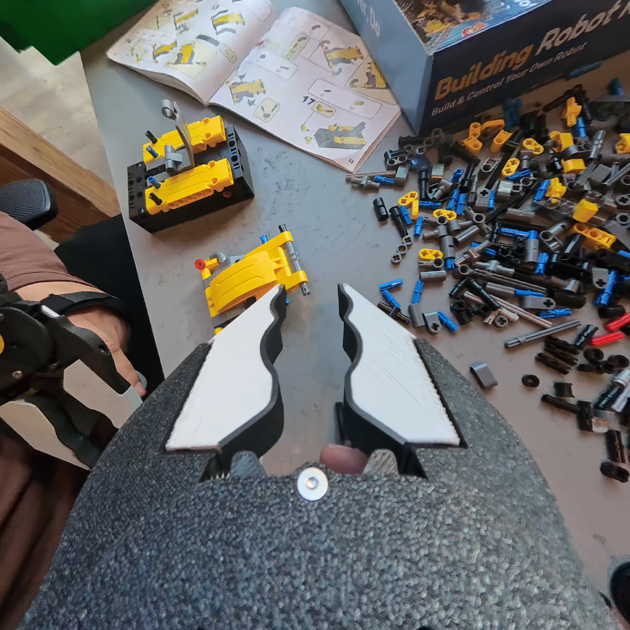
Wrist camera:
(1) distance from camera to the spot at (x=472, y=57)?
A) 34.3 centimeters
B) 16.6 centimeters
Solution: B
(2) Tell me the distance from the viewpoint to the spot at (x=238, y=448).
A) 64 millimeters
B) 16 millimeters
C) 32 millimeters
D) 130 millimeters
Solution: A
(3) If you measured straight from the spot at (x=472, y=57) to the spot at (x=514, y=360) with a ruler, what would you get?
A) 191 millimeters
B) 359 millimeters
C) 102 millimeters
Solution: A
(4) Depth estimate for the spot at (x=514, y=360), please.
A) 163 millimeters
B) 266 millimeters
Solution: A
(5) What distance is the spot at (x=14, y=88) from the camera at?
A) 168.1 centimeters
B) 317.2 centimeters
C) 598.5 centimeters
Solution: A
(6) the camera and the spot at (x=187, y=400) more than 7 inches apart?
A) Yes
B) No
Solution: B
